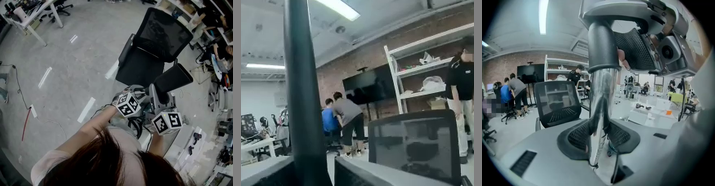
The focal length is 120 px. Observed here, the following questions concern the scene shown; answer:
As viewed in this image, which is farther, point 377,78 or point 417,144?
point 377,78

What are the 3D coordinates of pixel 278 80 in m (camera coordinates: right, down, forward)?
(-3.605, -0.633, 4.886)

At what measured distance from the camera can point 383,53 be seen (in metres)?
3.28

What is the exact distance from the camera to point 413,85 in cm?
292.0

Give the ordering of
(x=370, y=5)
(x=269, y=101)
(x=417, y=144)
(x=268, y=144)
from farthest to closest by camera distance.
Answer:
(x=269, y=101), (x=370, y=5), (x=268, y=144), (x=417, y=144)

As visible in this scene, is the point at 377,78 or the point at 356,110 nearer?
the point at 356,110

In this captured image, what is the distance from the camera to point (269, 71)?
3910 millimetres

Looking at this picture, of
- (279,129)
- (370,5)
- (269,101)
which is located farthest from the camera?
(269,101)

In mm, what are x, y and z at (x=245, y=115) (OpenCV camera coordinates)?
(-1452, 304, 1169)

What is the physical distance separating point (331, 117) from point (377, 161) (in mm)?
2115

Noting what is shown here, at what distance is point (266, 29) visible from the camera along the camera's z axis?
204.4 cm

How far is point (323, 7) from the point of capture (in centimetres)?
212.2

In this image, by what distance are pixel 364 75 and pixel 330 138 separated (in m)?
1.67

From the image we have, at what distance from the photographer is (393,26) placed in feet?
9.85

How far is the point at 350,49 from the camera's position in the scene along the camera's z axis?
11.959 feet

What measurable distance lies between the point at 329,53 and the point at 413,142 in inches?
156.28

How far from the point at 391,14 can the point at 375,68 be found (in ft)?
4.89

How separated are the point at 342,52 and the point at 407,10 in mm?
2143

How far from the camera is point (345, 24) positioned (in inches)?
113.95

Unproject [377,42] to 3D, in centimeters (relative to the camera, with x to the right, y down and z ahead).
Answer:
(59.2, -133.8, 334.1)

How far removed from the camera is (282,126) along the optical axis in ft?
6.50

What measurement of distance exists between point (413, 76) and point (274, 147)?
10.812 feet

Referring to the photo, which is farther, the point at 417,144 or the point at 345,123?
the point at 345,123
